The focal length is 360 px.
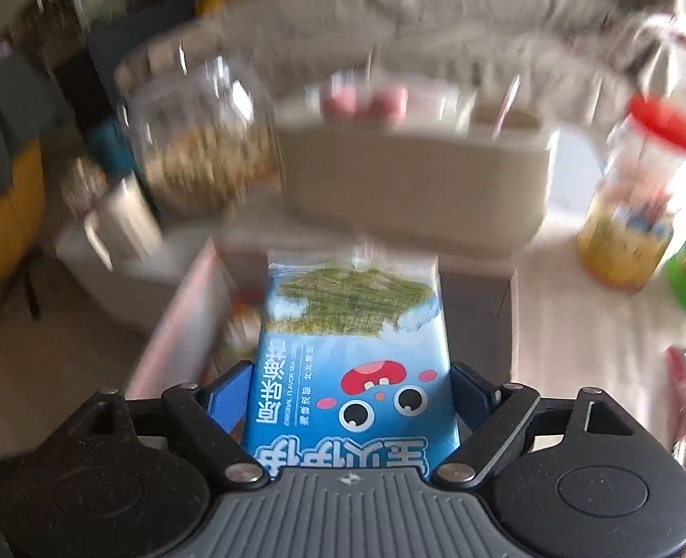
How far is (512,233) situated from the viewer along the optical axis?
25.8cm

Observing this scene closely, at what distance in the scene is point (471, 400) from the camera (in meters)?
0.101

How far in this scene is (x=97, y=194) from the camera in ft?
1.626

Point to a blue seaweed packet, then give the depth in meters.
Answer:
(350, 366), 0.124 meters

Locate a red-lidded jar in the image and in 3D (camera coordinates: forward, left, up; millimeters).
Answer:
(635, 206), at (196, -215, 54)

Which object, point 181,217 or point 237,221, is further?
point 181,217

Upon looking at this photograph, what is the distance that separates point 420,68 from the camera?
1121 mm

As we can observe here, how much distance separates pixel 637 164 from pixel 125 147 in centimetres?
71.6

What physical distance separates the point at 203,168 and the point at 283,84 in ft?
3.426

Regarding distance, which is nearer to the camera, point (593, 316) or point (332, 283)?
point (332, 283)

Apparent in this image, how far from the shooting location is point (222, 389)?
10.3cm

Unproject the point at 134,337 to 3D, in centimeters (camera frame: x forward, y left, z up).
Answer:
(97.9, 65.3, -18.2)

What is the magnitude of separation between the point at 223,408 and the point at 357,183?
0.208m

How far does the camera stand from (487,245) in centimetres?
26.9

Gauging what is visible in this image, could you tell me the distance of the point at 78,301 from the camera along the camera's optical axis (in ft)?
3.739

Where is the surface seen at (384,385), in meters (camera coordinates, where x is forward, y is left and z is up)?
(0.119, -0.014, -0.036)

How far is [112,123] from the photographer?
51.3cm

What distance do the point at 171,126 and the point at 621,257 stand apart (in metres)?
0.636
